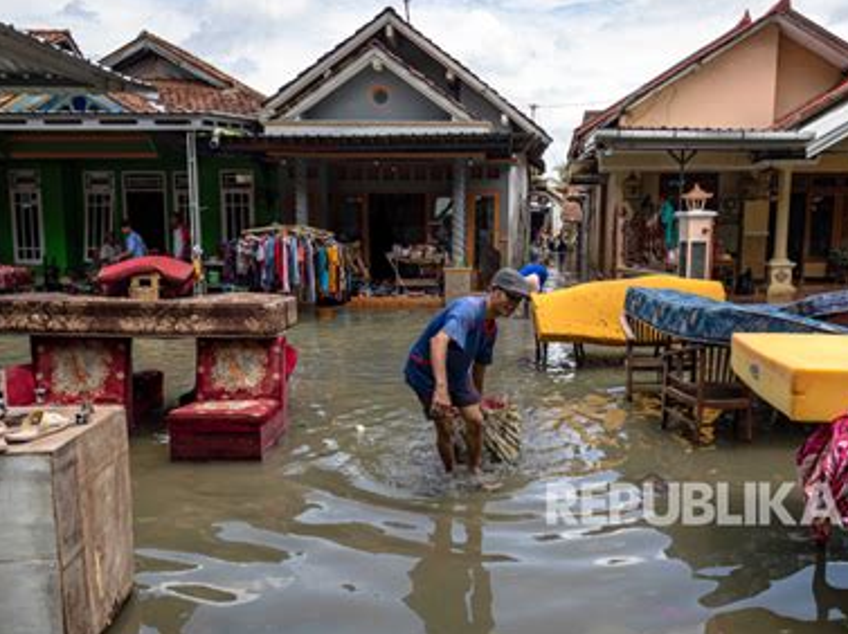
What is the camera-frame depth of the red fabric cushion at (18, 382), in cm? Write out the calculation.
Edges: (20, 364), (20, 406)
True span across the view ≈ 35.4 cm
Apparent span = 406 − 364 = 42 px
Focal length ≈ 830 px
Distance from the camera = focal length × true span / apparent span = 830 × 35.4 / 42 = 699.6 cm
